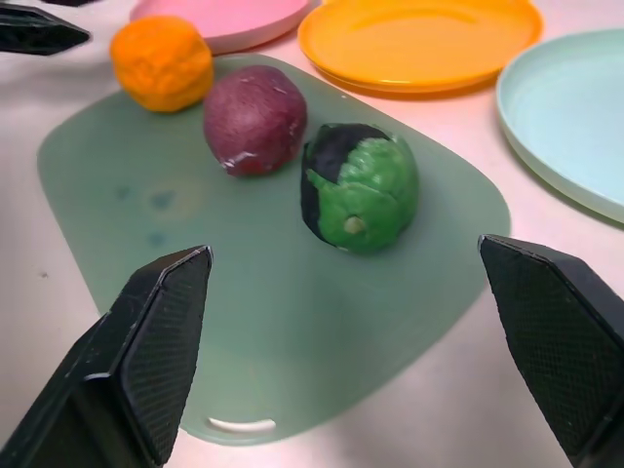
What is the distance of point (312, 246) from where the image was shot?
0.199m

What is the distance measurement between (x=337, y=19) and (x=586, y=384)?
0.386 m

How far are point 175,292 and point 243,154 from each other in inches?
5.94

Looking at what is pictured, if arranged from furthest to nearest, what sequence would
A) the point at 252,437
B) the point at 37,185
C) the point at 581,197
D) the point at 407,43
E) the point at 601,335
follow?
the point at 407,43 > the point at 37,185 > the point at 581,197 > the point at 252,437 > the point at 601,335

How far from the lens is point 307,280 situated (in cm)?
18.6

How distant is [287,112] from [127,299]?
0.544ft

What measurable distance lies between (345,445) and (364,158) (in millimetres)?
112

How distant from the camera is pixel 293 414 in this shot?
14.8 cm

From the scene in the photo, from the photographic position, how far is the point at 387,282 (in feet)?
0.593

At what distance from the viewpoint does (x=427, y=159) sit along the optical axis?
0.766ft

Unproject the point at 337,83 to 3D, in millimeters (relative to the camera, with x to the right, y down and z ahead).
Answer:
(24, -120, 307)

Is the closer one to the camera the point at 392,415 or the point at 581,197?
the point at 392,415

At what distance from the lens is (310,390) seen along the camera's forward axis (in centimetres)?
15.3

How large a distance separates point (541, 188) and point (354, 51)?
20.1 centimetres

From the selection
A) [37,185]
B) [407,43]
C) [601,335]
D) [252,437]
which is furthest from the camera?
[407,43]

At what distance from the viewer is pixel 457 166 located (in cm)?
22.7

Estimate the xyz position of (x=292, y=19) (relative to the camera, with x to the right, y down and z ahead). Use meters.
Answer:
(-0.015, -0.203, 0.363)

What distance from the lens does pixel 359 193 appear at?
6.39 inches

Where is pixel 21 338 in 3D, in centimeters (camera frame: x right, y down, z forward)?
(-13.7, 5.1, 18.4)

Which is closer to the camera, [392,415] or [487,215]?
[392,415]

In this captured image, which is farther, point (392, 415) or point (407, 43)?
point (407, 43)

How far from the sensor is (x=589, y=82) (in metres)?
0.259

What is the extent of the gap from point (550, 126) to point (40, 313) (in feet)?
1.005
